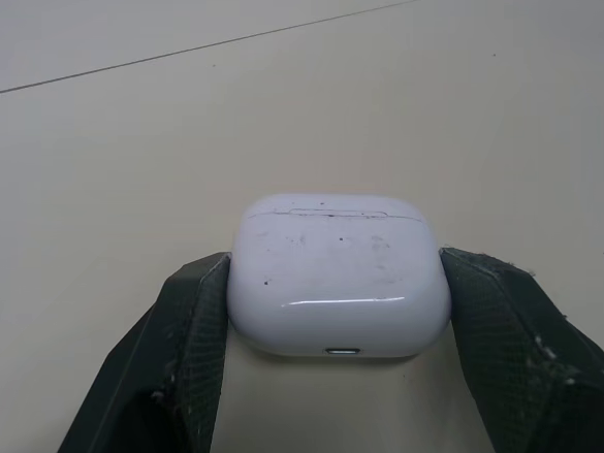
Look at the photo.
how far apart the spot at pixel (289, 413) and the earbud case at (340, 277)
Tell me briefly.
They're about 3.5 cm apart.
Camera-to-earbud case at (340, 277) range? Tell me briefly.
That's 8.6 cm.
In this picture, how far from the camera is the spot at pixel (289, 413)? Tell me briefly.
Around 9.3 cm.
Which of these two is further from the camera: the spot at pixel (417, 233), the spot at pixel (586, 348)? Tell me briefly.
Farther: the spot at pixel (417, 233)
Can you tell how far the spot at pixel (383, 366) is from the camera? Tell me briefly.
The depth is 10.2 cm.
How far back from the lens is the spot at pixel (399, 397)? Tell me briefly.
The depth is 9.7 cm.
